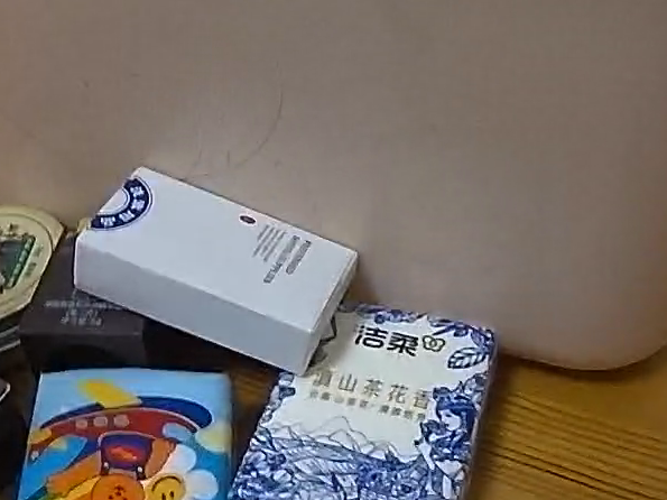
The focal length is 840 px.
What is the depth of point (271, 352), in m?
0.184
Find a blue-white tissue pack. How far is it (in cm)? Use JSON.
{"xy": [355, 466], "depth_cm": 17.3}
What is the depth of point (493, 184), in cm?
17.4
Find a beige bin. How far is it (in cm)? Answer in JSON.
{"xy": [473, 36], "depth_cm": 14.8}
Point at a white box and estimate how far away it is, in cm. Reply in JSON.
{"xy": [212, 269], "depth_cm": 18.2}
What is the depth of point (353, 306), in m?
0.208
